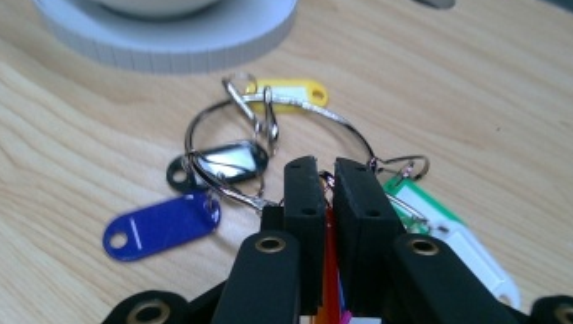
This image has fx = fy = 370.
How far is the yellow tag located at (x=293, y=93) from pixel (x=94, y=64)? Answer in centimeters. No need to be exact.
11 centimetres
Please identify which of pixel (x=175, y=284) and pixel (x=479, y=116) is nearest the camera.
pixel (x=175, y=284)
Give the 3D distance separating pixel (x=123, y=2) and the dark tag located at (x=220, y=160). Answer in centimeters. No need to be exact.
10 centimetres
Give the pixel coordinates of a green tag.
(x=422, y=205)
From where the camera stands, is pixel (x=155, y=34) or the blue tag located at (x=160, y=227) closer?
the blue tag located at (x=160, y=227)
